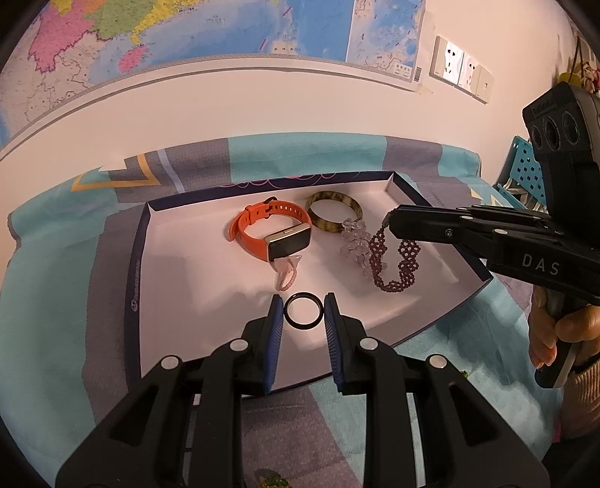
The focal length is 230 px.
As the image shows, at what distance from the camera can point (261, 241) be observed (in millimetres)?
179

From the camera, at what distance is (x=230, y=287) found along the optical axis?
0.170 metres

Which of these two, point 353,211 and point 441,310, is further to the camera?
point 353,211

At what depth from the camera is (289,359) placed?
0.453 feet

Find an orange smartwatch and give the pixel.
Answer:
(273, 231)

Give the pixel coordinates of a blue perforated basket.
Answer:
[525,169]

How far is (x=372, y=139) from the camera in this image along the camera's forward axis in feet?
1.113

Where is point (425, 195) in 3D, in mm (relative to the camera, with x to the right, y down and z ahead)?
(184, -71, 305)

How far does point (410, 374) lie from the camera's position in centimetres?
6.5

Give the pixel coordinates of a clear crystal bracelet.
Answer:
(354, 240)

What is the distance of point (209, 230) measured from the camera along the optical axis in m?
0.209

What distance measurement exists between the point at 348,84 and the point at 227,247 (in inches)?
11.00

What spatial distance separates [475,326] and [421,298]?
0.068m

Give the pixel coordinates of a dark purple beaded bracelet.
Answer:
[394,262]

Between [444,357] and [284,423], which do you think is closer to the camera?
[444,357]

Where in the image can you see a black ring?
[303, 315]

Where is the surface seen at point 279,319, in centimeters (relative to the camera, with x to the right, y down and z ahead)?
(-1.0, 3.6, 10.3)

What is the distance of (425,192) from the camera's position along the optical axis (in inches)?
12.15

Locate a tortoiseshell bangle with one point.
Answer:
(333,213)

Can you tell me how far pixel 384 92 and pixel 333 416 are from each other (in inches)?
16.16

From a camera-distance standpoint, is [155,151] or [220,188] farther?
[155,151]

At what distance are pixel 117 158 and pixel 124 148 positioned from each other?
18 mm

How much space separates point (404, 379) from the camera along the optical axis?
0.063 meters
